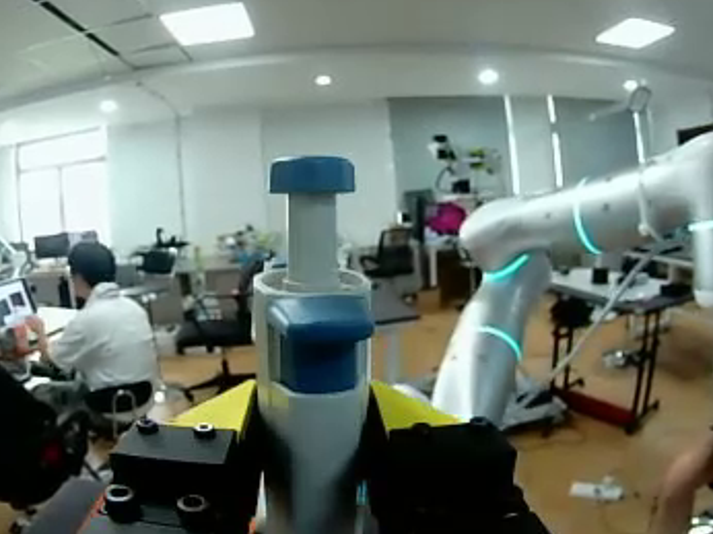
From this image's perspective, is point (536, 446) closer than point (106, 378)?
No

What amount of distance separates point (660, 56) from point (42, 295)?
313.28 inches

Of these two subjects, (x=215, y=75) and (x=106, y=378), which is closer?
(x=106, y=378)

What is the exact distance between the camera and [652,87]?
14.797ft

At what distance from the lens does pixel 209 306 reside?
3.535 metres

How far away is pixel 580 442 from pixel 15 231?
637.5cm

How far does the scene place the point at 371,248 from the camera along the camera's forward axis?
5212mm

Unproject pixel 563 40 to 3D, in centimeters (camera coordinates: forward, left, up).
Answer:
(346.9, -206.5, 209.5)

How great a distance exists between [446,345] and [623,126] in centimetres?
464.0

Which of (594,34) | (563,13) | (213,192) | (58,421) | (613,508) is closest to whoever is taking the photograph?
(58,421)

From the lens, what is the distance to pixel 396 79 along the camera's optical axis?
4.449m

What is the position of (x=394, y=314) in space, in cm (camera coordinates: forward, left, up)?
(195.9, -17.2, -21.4)

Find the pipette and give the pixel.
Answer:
[310,409]

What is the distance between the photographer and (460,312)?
4722mm

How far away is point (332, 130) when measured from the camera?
16.591 feet

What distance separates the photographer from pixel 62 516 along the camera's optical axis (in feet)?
1.819

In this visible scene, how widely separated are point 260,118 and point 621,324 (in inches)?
178.92

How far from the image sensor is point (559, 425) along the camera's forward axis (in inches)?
84.43
